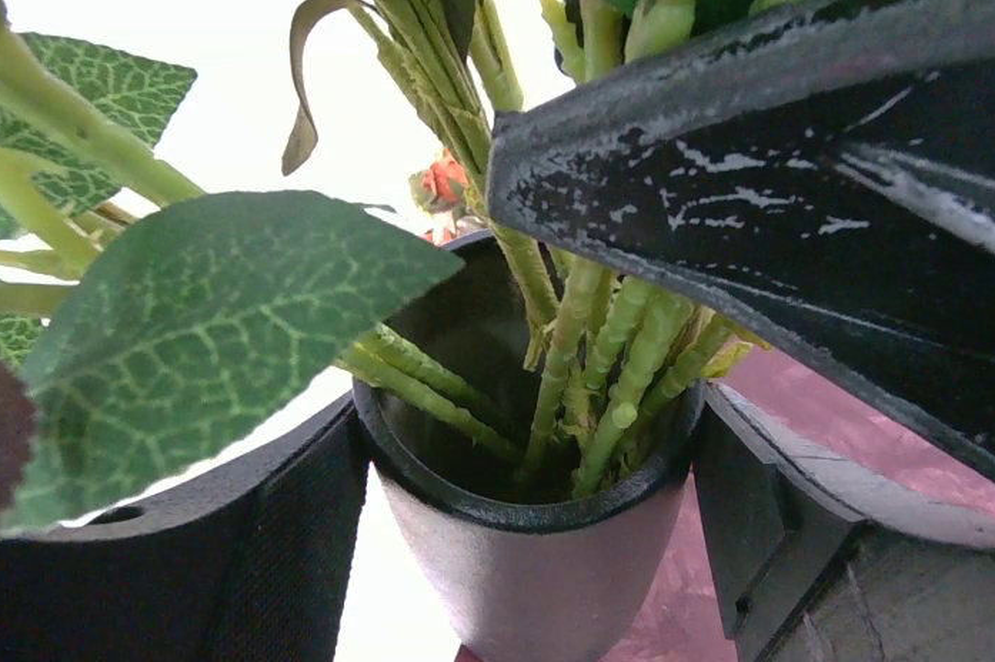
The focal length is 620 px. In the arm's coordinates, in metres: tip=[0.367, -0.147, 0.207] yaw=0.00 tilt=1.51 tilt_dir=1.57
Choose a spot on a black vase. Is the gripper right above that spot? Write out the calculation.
Black vase: at (540, 569)
Where the gripper would land: (539, 399)
Gap right in the image ≈ 0.001 m
Gap up in the image ≈ -0.042 m
Image right, in the arm's axes = (cos(yaw), sin(yaw)) = (cos(0.00), sin(0.00)) = (1.000, 0.000)
Image up, in the arm's axes = (-sin(yaw), cos(yaw)) = (0.000, 1.000)
Move = gap right × image right + gap up × image up = 0.001 × (1.000, 0.000) + (-0.042) × (0.000, 1.000) = (0.001, -0.042) m
Target = tip + move = (0.367, -0.147) + (0.001, -0.042) = (0.368, -0.189) m
Length of the move = √(0.001² + (-0.042)²) = 0.042 m
Lined up (within 0.02 m)? 0.042 ≥ 0.02, so no
